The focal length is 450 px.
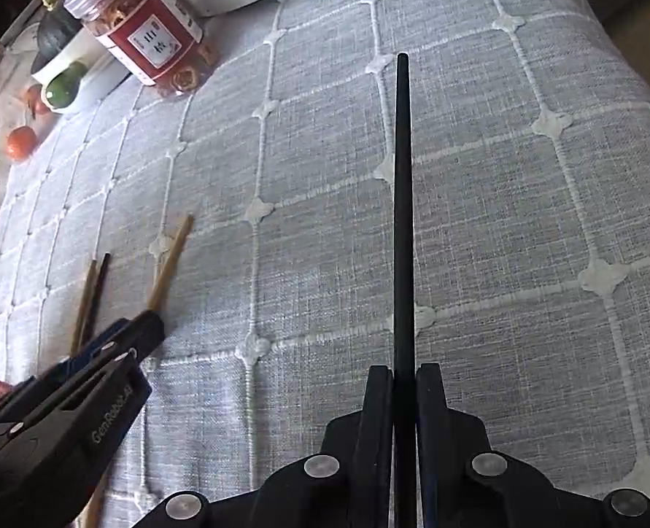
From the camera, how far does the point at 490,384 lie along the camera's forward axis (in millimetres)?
136

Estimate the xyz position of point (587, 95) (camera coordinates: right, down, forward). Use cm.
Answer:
(10.7, -7.3, 15.6)

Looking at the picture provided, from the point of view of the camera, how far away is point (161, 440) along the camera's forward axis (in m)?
0.20

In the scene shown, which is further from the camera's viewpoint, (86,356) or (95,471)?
(86,356)

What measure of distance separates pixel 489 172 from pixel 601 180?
0.147ft

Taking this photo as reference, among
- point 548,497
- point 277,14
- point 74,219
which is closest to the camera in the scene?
point 548,497

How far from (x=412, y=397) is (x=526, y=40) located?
6.88 inches

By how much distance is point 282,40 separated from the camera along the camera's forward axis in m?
0.27

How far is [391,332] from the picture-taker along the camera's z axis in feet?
0.53

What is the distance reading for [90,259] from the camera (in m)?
0.28

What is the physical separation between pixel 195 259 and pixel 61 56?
0.866 ft

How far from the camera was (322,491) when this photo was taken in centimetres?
7.1

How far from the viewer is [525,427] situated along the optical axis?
0.410 feet

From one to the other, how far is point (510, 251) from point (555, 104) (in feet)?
0.23

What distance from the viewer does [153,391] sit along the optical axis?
8.28 inches

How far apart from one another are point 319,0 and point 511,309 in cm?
24.8

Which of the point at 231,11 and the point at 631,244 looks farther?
the point at 231,11

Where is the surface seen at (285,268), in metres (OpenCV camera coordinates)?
(-0.017, 0.002, 0.198)

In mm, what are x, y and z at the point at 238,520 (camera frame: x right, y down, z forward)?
(-17, 43, 68)

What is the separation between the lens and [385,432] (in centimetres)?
8.6

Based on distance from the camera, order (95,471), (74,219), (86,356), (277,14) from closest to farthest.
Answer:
(95,471), (86,356), (277,14), (74,219)

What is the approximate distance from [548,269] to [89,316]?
0.26m

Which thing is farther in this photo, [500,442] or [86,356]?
[86,356]
